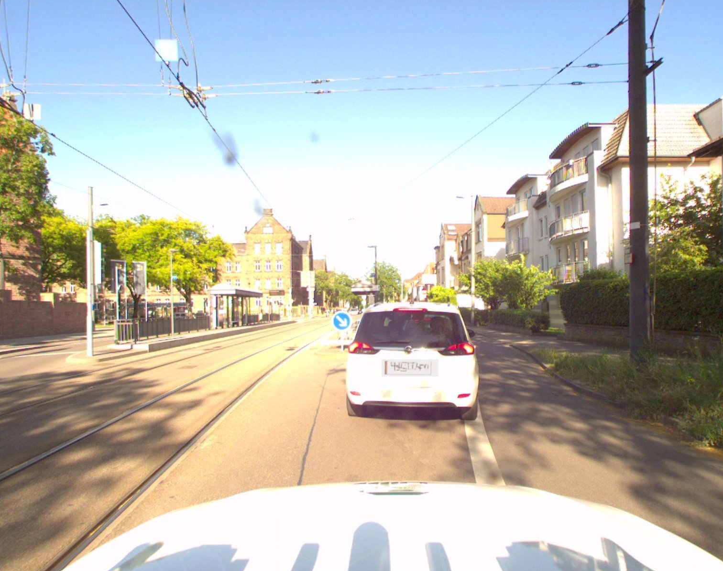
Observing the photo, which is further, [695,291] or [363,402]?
[695,291]

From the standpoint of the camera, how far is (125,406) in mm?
7703

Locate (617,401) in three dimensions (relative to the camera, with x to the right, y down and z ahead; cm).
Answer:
(397, 177, 688)

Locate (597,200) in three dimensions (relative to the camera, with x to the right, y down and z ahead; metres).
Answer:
(12.68, -4.41, 24.27)

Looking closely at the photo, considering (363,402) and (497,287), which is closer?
(363,402)

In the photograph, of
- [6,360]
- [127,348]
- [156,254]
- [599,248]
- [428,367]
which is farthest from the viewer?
[156,254]

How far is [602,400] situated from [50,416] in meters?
8.69

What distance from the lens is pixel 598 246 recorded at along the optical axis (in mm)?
24125

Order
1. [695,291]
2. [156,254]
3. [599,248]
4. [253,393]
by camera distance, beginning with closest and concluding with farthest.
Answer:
[253,393]
[695,291]
[599,248]
[156,254]

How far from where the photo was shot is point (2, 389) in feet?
32.6

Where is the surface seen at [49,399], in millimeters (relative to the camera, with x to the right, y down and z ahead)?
(-5713, 2096, 8796)

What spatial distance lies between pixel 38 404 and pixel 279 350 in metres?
9.42

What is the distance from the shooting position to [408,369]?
19.4 feet

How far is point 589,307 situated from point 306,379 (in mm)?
11361

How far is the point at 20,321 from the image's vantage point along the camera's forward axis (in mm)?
27558

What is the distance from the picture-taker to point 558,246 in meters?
29.3

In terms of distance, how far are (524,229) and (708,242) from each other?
713 inches

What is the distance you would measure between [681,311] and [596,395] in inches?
228

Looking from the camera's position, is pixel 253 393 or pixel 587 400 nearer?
pixel 587 400

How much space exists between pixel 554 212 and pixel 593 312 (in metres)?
15.4

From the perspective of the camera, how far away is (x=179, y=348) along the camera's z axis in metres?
20.0

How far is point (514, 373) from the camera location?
10682 mm

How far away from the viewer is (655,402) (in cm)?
601
